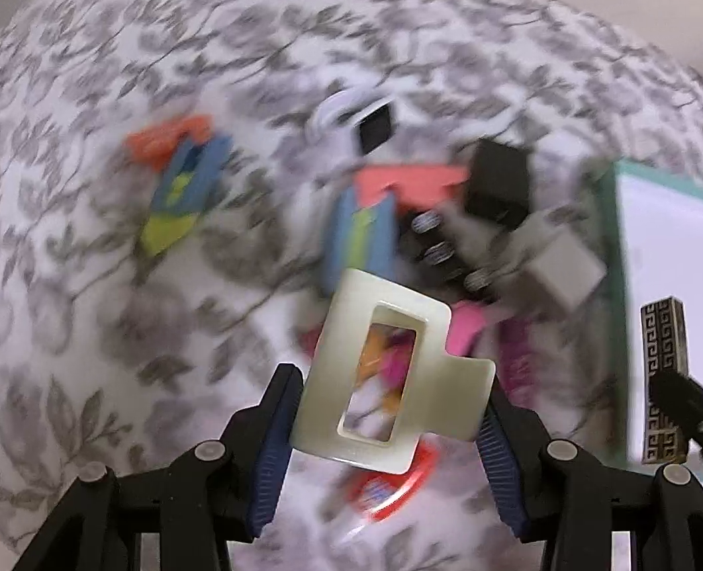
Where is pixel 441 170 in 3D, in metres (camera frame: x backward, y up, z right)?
(-0.247, 0.073, 0.057)

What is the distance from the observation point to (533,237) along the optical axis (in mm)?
255

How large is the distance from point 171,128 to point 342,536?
0.941 feet

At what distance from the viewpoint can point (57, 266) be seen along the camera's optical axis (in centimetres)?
24.4

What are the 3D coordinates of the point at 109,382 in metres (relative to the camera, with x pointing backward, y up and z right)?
(-0.221, -0.062, -0.154)

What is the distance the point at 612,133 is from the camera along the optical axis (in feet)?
0.937

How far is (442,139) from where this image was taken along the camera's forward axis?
0.278m

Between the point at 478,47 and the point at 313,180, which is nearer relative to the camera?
the point at 313,180

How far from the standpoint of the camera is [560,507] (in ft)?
0.200

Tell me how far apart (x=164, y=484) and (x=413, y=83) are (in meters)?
0.311

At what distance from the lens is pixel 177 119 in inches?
10.76

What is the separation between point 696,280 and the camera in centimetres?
24.2

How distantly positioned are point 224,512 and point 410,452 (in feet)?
0.182

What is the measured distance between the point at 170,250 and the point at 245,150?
0.289 feet

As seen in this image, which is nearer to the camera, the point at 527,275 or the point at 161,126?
the point at 527,275

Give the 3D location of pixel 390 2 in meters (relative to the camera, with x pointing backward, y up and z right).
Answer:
(-0.333, 0.281, 0.034)

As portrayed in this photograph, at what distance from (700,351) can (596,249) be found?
12.4 centimetres

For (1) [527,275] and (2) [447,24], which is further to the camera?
(2) [447,24]

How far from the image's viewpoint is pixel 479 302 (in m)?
0.218

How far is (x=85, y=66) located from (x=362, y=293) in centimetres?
42.0

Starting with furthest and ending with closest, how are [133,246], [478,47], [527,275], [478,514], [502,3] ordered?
[502,3] → [478,47] → [133,246] → [527,275] → [478,514]

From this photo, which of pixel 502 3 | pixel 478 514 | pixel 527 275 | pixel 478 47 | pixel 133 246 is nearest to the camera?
pixel 478 514

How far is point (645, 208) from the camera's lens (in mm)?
260
